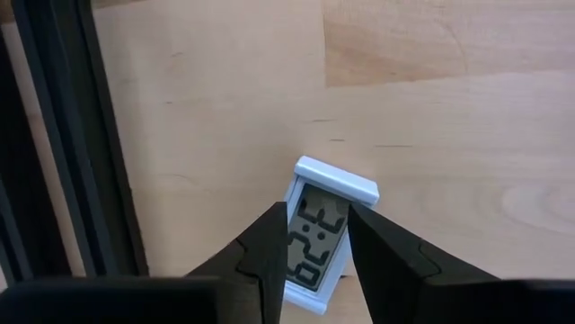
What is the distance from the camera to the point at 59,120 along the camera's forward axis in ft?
0.424

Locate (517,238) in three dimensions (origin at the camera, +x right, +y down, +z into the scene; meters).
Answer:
(0.098, 0.031, 0.124)

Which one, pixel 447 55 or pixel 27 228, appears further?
pixel 27 228

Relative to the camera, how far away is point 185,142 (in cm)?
13.7

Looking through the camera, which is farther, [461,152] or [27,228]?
[27,228]

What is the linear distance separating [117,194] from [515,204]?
0.595 ft

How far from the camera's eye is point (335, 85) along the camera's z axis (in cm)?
11.8

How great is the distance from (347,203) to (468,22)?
3.13 inches

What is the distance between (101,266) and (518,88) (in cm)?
20.5

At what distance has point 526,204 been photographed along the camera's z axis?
11.9cm

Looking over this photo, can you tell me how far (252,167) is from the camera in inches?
5.31

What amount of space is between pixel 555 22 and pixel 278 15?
98 millimetres

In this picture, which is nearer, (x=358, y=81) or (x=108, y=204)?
(x=358, y=81)

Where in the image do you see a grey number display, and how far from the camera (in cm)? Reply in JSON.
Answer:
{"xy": [316, 236], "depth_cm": 11.6}

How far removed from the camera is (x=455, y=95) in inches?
4.39

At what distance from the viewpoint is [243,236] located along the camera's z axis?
7.3 cm

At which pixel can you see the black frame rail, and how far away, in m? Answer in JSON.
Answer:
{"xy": [62, 135], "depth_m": 0.131}

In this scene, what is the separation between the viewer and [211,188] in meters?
0.141

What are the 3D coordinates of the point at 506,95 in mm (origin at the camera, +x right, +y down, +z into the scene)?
(82, -26, 109)
